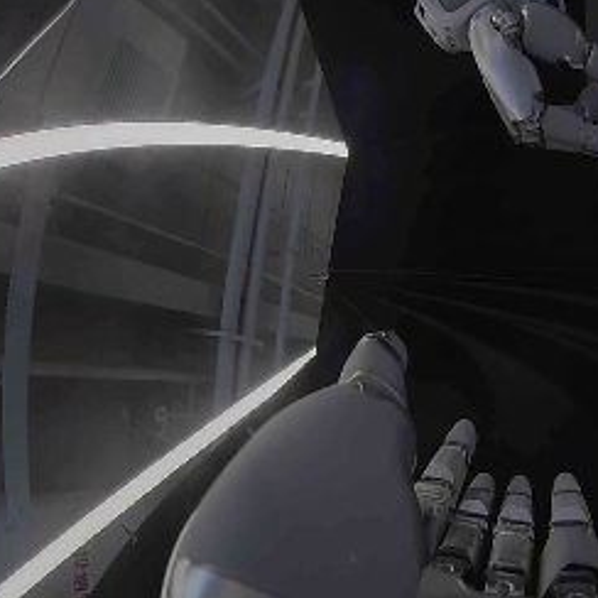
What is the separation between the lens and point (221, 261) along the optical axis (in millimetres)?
2421

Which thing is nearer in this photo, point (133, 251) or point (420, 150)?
point (420, 150)

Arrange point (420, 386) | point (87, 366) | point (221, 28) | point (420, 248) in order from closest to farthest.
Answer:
point (420, 386), point (420, 248), point (87, 366), point (221, 28)

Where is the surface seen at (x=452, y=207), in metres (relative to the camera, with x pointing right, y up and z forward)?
(0.597, 0.311, 1.245)

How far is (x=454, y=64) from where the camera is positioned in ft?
3.919

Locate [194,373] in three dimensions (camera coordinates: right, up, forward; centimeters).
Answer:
(-73.6, -39.8, 230.2)

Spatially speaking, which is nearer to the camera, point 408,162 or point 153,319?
point 408,162

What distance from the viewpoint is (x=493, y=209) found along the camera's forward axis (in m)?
1.110

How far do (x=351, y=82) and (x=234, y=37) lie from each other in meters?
1.418

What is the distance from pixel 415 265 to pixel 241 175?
66.34 inches

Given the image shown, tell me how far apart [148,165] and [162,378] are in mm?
1123

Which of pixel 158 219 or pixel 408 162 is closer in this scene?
pixel 408 162

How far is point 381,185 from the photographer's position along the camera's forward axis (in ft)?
5.194

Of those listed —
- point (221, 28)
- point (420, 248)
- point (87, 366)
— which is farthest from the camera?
point (221, 28)

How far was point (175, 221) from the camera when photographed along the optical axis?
2.230 metres

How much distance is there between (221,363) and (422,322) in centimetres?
148.3

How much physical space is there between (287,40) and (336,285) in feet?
6.086

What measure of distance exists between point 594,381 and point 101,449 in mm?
2519

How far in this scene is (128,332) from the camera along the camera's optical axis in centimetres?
205.2

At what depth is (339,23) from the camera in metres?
1.447

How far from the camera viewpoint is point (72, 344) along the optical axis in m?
1.827

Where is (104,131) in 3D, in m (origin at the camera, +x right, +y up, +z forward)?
(-0.858, 0.599, 1.319)

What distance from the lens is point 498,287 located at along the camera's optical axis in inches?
38.08
